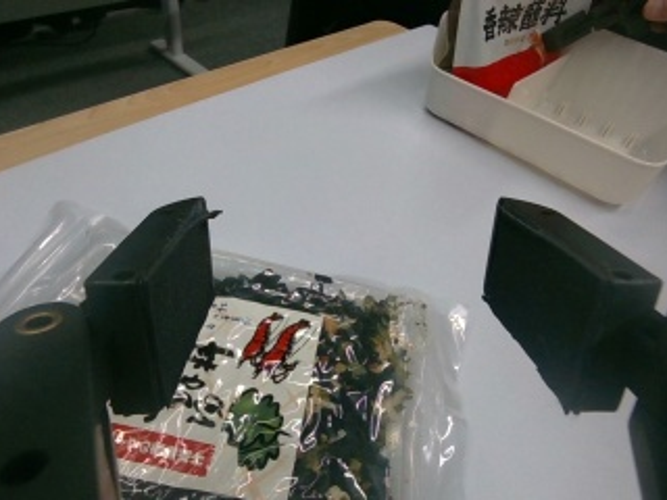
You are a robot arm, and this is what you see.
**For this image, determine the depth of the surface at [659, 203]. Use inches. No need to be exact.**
17 inches

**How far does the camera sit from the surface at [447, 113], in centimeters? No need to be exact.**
45 centimeters

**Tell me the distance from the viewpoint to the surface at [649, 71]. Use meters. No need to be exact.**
0.44 meters

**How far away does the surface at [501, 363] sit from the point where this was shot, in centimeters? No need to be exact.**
28 centimeters

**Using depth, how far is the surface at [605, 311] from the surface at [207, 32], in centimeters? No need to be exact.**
231 centimeters

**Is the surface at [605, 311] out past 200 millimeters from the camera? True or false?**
False

